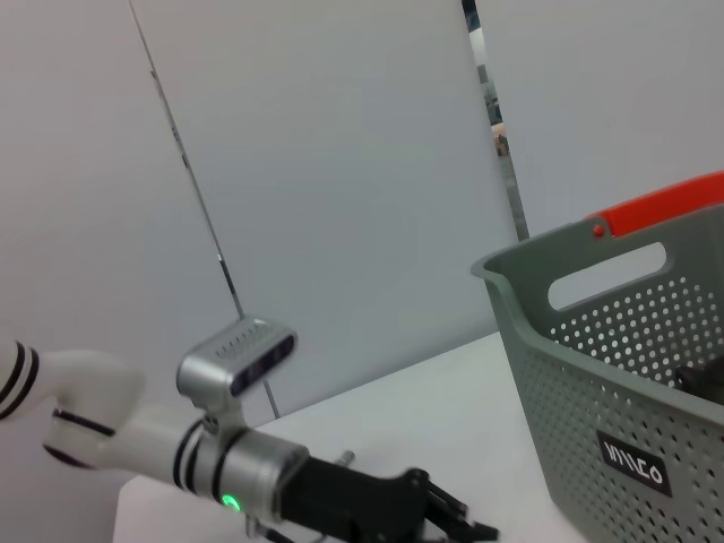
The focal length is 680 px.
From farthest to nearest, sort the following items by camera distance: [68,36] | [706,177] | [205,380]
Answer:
1. [68,36]
2. [706,177]
3. [205,380]

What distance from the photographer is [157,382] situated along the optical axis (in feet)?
2.74

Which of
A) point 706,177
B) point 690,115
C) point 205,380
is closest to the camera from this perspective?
point 205,380

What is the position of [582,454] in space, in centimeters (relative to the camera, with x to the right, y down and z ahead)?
(13.1, 11.1, 42.3)

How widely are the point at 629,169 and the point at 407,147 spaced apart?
0.27 metres

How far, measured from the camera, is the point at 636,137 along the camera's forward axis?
71.5 cm

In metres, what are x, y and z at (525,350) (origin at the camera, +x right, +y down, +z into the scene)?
(0.101, 0.049, 0.442)

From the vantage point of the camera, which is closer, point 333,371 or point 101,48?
point 101,48

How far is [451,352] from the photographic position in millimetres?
902

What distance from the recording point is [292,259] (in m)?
0.86

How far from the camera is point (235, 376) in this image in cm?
45.7

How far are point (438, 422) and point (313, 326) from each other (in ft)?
0.77

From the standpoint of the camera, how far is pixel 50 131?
0.77 m

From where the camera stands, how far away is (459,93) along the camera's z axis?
2.892 ft

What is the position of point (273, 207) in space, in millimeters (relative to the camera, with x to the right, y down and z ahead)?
(-118, -81, 842)

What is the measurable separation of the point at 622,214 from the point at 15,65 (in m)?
0.64

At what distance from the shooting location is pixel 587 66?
0.74 m

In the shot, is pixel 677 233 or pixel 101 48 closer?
pixel 677 233

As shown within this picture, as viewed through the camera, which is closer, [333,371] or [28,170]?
[28,170]

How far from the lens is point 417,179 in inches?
34.84

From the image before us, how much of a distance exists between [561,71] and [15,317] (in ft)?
2.23

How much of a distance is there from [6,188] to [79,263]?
111 millimetres

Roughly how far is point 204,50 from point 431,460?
1.711ft
